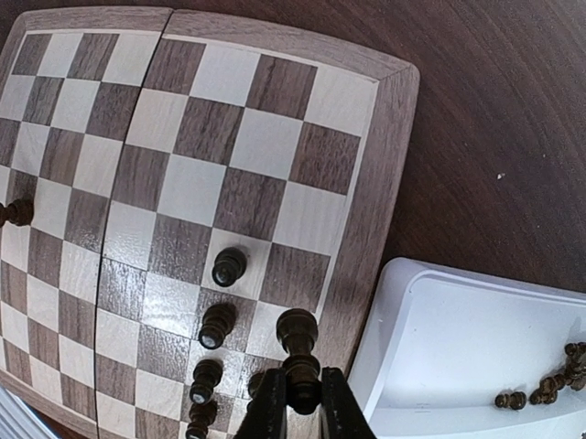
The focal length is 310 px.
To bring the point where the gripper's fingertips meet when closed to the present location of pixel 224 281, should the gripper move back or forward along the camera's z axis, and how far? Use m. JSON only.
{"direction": "forward", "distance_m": 0.031}

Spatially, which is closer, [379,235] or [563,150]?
[379,235]

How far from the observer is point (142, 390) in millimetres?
148

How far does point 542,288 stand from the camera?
0.18 meters

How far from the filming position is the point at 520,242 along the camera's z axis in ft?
0.61

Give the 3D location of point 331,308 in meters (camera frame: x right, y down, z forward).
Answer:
(0.016, 0.047, 0.153)

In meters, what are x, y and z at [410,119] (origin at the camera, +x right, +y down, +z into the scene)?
(0.059, -0.051, 0.153)

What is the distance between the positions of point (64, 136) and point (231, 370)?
16.2cm

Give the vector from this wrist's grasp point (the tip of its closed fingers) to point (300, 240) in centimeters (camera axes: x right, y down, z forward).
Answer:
(-0.1, -4.2, 5.9)

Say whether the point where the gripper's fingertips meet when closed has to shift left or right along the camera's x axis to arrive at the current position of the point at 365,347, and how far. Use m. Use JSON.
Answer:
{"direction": "right", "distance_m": 0.035}

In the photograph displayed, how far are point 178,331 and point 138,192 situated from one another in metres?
0.07

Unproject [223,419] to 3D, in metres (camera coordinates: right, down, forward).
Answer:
(-0.045, 0.120, 0.152)

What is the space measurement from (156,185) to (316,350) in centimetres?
11.9

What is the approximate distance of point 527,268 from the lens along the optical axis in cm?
18.8

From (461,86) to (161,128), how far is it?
18.7 centimetres

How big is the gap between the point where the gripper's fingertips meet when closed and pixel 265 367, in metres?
0.07

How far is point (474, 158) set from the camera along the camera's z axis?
18.1 centimetres

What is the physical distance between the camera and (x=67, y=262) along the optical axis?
14.2 centimetres

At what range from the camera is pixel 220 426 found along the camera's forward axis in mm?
152

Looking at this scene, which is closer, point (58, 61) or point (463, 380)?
point (58, 61)

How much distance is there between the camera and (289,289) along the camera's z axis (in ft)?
0.50

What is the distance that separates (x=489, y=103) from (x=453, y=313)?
0.478 ft

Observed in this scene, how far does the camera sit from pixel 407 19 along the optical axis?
17.4cm

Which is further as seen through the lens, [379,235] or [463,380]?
[463,380]
